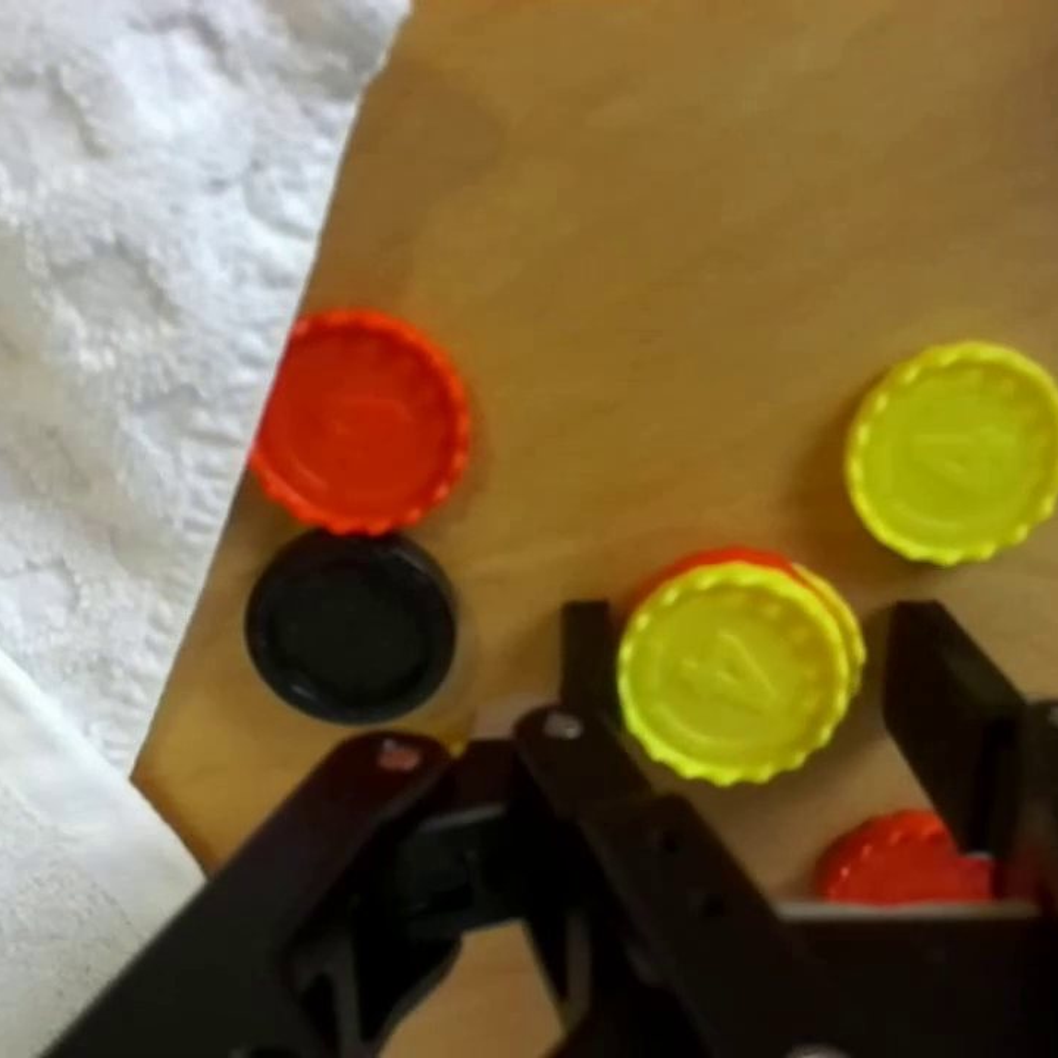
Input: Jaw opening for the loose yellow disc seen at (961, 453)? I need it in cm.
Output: 3.2 cm
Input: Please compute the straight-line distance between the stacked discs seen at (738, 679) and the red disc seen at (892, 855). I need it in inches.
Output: 1.9 in
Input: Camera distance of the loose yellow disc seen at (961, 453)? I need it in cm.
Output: 15.2 cm
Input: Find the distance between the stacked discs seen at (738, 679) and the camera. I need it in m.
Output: 0.157 m
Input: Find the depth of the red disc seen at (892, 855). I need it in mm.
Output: 180 mm
